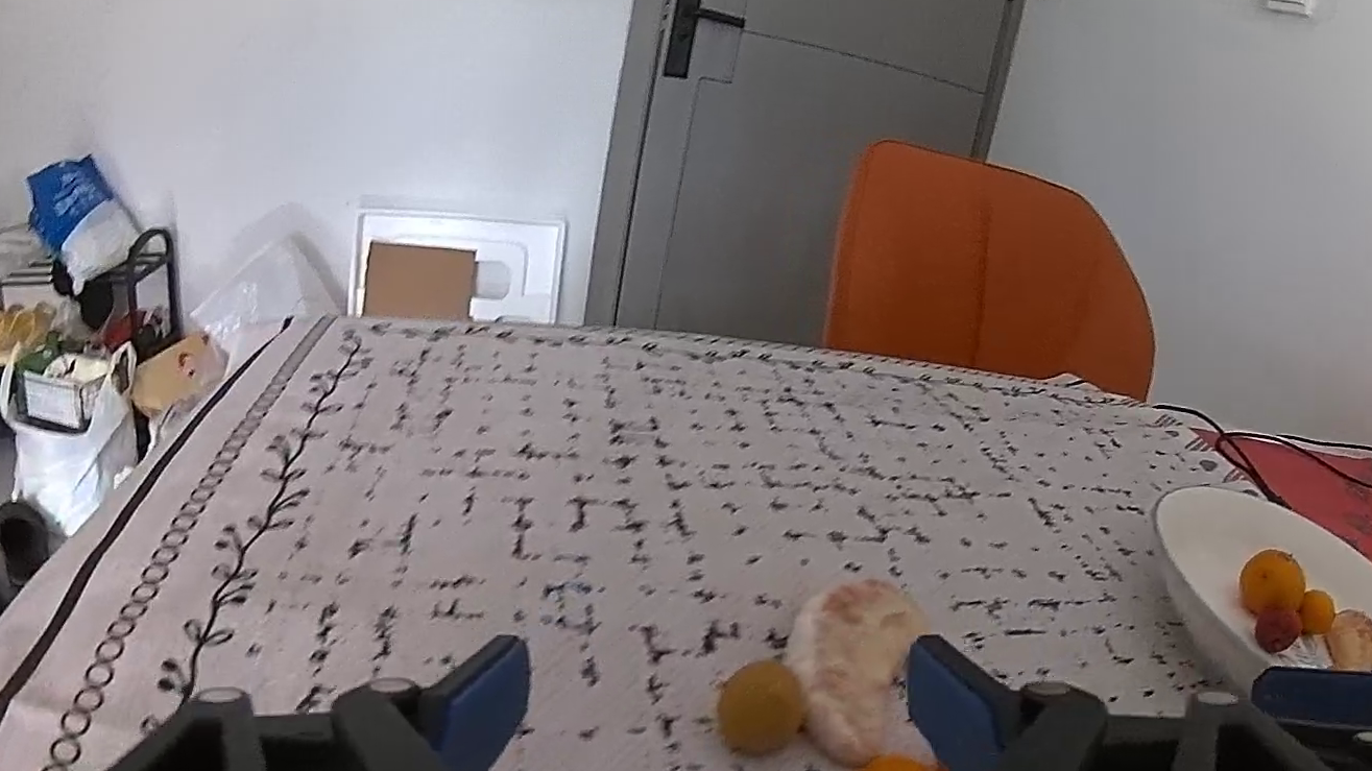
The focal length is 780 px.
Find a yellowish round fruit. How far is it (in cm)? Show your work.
Pixel: (760, 704)
Edge pixels: (715, 719), (802, 698)
Apparent size = √((802 - 715)² + (719 - 698)²) = 89 px
True size ≈ 2.7 cm
Depth = focal length · true size / apparent size = 780 · 2.7 / 89 = 23.7 cm
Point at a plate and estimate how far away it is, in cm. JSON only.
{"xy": [1211, 525], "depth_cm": 37.2}
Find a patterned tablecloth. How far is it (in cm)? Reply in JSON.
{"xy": [544, 499], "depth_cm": 32.4}
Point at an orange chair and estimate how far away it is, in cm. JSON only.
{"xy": [987, 269], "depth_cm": 86.7}
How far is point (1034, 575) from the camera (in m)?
0.344
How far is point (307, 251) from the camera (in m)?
1.527
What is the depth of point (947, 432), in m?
0.464
